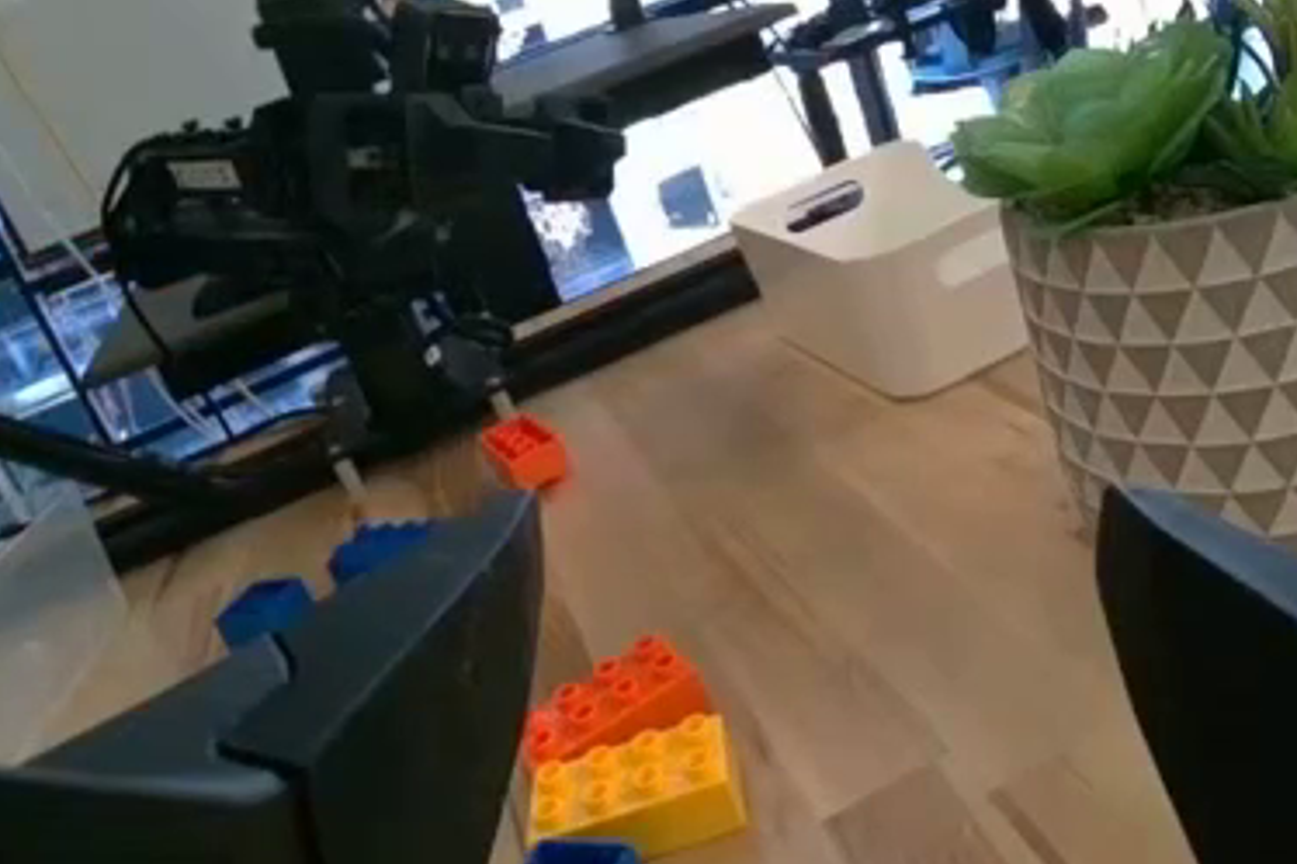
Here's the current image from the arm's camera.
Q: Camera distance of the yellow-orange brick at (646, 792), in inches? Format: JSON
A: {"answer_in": 13}
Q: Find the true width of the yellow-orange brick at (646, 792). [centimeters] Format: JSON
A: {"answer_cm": 3}
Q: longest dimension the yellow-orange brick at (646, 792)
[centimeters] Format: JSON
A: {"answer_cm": 6}
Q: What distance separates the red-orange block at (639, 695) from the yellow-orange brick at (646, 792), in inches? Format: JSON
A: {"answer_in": 2}
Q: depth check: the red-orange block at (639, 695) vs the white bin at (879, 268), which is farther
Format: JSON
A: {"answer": "white bin"}
